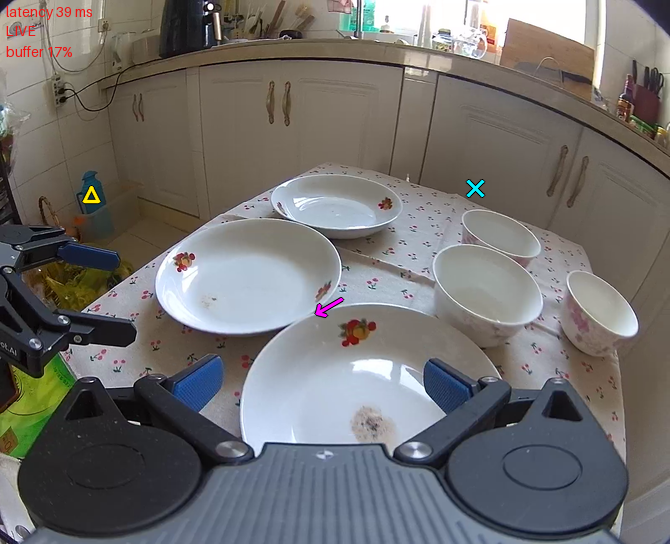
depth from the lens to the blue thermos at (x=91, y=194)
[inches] roughly 47.6 in
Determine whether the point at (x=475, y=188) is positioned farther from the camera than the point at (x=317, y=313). yes
